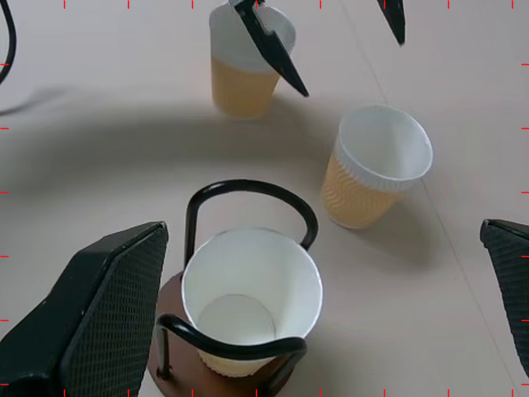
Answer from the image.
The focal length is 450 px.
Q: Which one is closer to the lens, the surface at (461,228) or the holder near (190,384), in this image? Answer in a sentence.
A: The nearer to the camera, of the surface at (461,228) and the holder near (190,384), is the holder near (190,384).
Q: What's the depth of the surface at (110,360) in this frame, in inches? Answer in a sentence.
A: Measured from the camera, the surface at (110,360) is 2.8 in away.
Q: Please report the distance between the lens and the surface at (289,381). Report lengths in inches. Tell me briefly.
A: The depth of the surface at (289,381) is 11.6 in.
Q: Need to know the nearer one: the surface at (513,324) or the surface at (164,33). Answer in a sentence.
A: Comparing how far the surface at (513,324) and the surface at (164,33) are from the camera, the nearer is the surface at (513,324).
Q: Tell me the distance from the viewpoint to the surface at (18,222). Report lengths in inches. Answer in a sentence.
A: From where the picture was taken, the surface at (18,222) is about 12.8 in away.
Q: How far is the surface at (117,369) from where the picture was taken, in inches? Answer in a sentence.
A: From the lens, the surface at (117,369) is about 2.9 in away.
